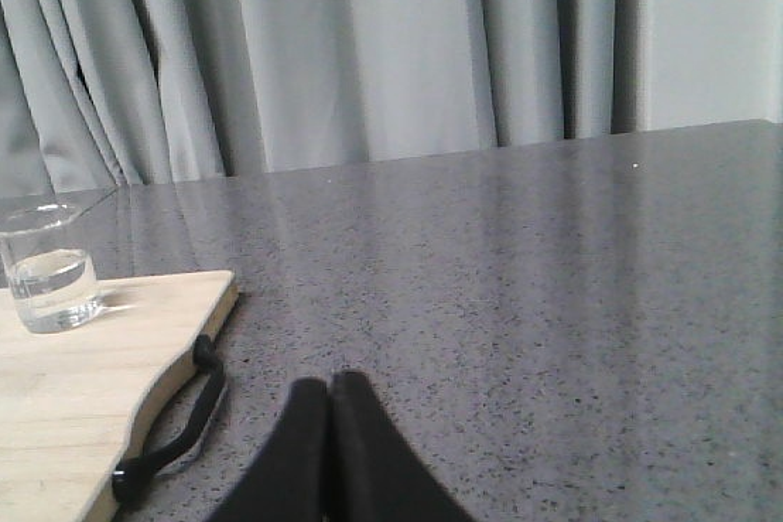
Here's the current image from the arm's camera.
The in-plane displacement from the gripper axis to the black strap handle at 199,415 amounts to 2 inches left and 4 inches down.
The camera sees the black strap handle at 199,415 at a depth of 11 inches.
